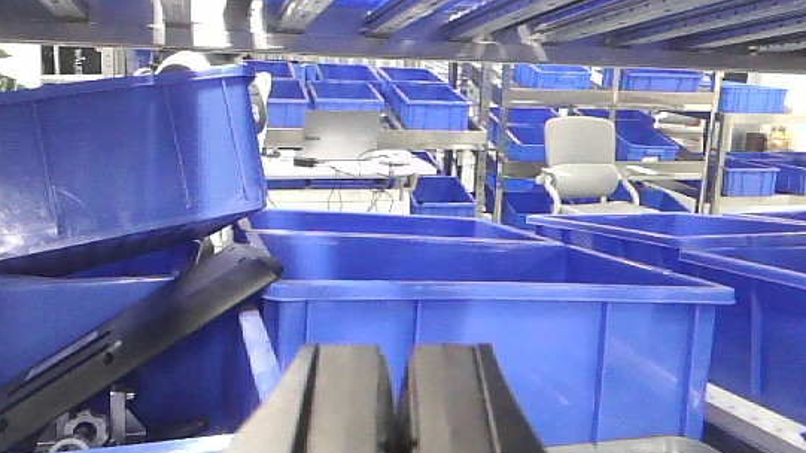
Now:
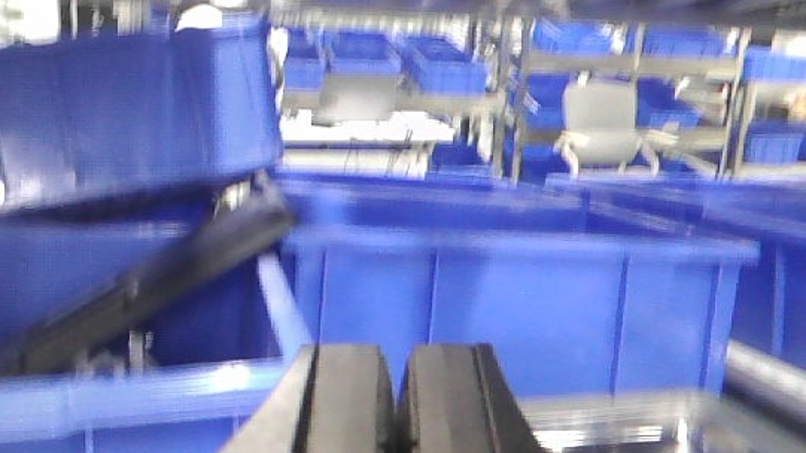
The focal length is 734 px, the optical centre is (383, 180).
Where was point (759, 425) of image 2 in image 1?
out of view
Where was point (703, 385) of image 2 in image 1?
[683, 430]
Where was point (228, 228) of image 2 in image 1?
[211, 275]
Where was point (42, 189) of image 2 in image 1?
[24, 239]
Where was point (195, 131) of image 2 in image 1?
[178, 177]
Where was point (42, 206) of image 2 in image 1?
[24, 255]
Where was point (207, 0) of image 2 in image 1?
[191, 45]
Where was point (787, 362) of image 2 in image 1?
[765, 405]
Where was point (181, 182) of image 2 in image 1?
[163, 228]
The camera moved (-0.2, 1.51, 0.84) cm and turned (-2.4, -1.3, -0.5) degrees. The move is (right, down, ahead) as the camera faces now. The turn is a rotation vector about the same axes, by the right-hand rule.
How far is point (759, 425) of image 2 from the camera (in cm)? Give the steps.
In image 1: out of view, so can't triangulate
Depth ~ 67.9 cm
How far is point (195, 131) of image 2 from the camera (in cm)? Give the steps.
In image 1: (178, 177)
Lens distortion: small
Corrected for the turn = (178, 177) rotated by (2.4, 1.3, 0.5) degrees = (196, 145)
Disparity in y = 145 - 131 = 14 px
Pixels from centre = 145 - 180 = -35 px
Depth = (focal length * move down - pixels from centre * move ahead) / disparity = (734 * 1.51 - (-35) * 0.84) / 14 = (1108.34 - (-29.4)) / 14 = 1137.74 / 14 = 81.3 cm
